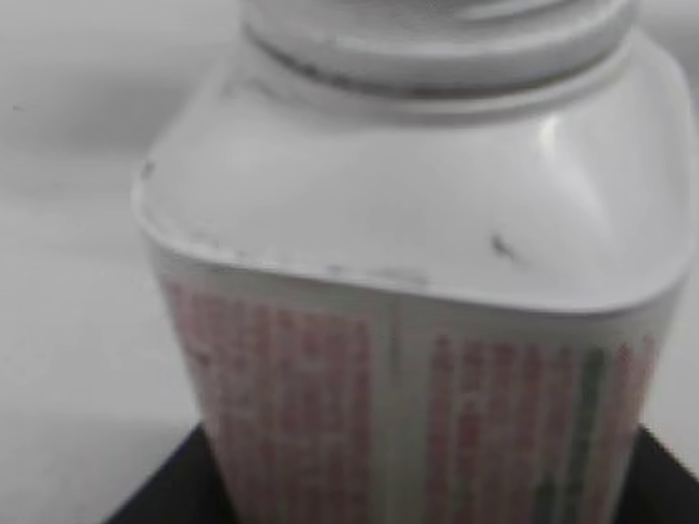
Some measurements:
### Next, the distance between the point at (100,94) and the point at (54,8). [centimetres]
8.3 centimetres

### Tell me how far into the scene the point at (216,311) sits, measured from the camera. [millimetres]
85 millimetres

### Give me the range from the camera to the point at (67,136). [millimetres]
282 millimetres

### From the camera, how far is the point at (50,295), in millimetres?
221 millimetres

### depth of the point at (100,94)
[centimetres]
30.4 centimetres

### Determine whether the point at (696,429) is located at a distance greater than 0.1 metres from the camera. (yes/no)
yes

